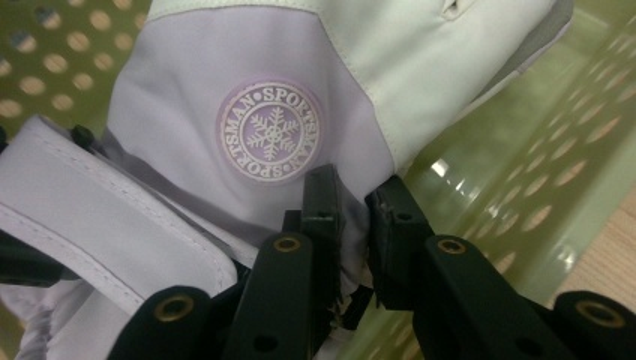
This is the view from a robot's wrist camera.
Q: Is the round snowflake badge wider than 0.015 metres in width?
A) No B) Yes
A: B
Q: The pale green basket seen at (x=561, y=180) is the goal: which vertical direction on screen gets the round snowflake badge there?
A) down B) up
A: A
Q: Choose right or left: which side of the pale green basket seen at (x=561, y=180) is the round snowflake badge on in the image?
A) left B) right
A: A
